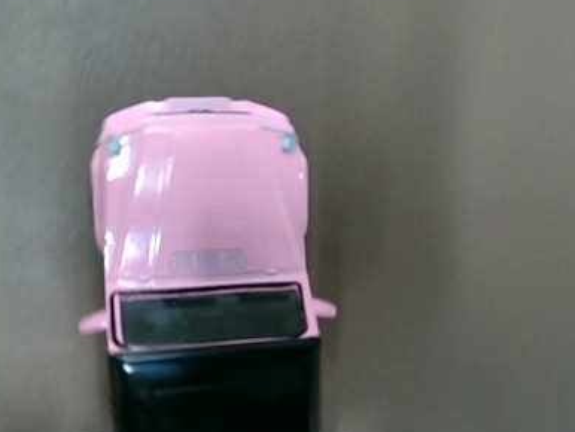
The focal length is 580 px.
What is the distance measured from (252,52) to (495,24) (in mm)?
72

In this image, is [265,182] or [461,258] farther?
[461,258]

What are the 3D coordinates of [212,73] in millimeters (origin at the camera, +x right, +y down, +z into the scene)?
(-21, -38, 157)

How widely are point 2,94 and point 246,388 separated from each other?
0.097 meters

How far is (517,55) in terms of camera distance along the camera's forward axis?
0.176 m

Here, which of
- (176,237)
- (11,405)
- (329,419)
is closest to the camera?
(176,237)

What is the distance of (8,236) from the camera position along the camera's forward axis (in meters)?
0.149

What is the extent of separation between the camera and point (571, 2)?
178mm

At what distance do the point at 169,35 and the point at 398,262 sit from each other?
9.2 centimetres

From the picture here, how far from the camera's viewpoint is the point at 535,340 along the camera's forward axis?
0.188 metres

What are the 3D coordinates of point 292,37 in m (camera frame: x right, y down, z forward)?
(0.001, -0.049, 0.161)

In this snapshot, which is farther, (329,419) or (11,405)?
(329,419)

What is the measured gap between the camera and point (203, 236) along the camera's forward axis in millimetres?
130

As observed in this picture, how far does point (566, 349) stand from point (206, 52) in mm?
147

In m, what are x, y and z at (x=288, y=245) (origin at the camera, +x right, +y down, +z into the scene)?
(0.000, 0.007, 0.135)

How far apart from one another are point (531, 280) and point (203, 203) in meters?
0.113

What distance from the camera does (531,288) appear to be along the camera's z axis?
186mm

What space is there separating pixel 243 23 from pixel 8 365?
114mm

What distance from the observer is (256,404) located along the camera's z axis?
119 mm

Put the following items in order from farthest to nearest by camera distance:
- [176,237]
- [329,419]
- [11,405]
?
[329,419] → [11,405] → [176,237]

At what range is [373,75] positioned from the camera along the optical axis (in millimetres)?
167

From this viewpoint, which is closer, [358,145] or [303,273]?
[303,273]

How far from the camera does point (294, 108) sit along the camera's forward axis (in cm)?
16.3
